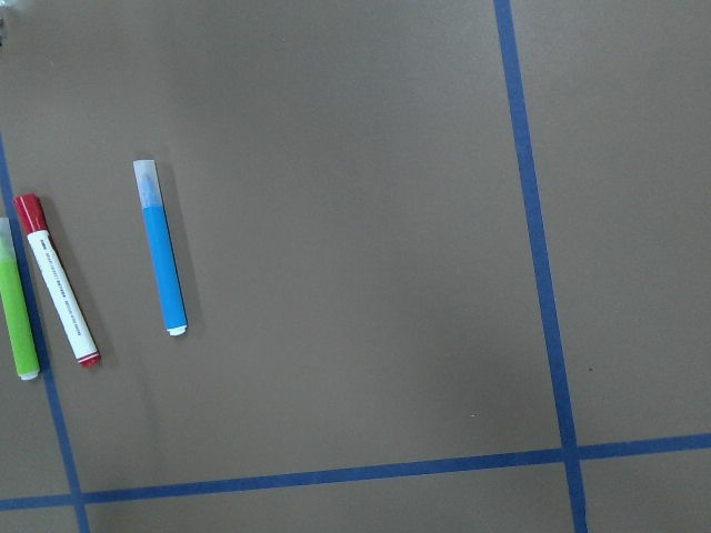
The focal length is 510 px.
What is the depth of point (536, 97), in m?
0.34
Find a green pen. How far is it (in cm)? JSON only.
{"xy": [11, 288], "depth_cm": 41.4}
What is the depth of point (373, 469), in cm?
37.9
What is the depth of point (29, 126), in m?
0.41
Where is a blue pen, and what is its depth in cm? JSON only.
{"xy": [147, 177], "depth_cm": 38.2}
